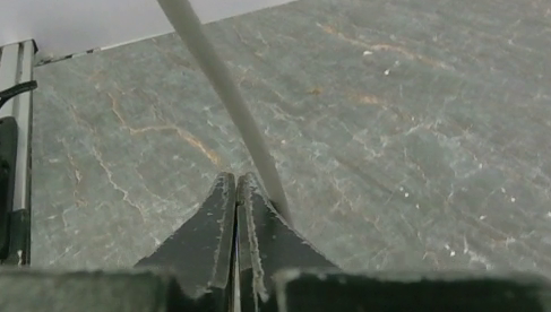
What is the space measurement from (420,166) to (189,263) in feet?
1.195

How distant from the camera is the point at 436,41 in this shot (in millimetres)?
580

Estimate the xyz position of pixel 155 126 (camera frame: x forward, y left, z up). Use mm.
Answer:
(489, 122, 31)

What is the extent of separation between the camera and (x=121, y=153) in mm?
461

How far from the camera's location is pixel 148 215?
15.61 inches

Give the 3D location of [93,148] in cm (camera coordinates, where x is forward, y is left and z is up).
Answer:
(46.8, 17.9, 0.7)

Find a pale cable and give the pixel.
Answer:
[195, 34]

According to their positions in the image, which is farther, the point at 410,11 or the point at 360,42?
the point at 410,11

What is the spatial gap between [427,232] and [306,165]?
0.115 meters

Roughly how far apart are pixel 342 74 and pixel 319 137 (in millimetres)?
115

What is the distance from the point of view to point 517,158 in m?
0.418

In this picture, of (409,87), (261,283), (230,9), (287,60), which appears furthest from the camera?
(230,9)

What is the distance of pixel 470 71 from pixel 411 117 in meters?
0.105

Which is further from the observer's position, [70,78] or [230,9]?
[230,9]

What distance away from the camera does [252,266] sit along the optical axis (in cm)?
8.0

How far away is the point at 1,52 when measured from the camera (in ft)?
2.133

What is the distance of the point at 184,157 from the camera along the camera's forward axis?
0.448 metres

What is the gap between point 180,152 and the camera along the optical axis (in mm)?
455
